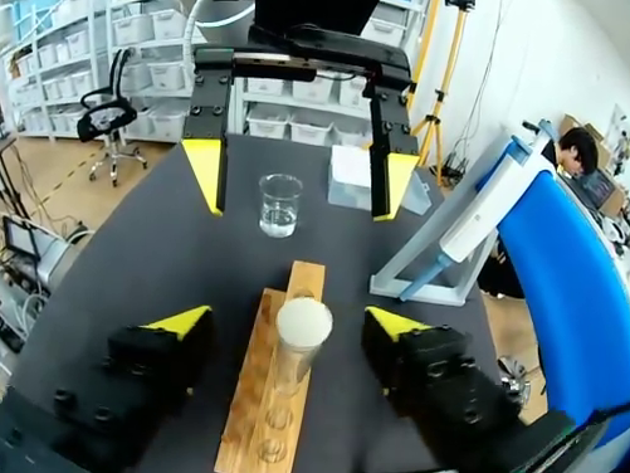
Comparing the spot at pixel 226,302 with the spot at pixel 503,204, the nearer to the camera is the spot at pixel 503,204.
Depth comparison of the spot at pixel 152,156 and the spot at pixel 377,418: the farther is the spot at pixel 152,156.
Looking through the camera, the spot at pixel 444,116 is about 2.02 metres away.
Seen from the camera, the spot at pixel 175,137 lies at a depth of 1.82 metres.
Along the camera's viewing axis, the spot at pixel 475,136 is 2.10 metres out.
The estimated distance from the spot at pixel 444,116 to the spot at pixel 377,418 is 2.44 metres.
